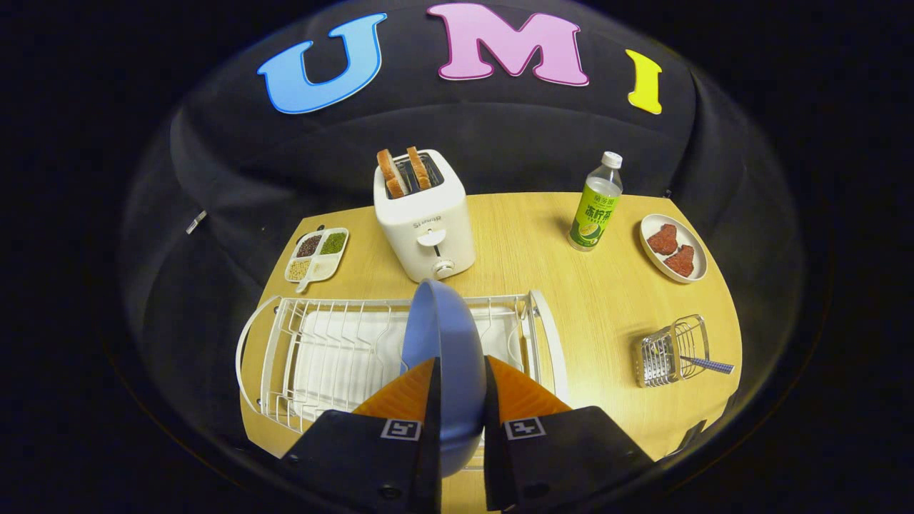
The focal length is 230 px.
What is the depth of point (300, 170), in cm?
44.8
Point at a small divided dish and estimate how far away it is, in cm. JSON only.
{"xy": [322, 265], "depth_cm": 42.3}
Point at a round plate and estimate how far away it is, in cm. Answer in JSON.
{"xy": [652, 222], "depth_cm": 42.1}
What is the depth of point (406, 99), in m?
0.352
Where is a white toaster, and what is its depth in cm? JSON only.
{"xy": [423, 218], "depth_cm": 27.8}
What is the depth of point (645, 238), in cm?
37.7
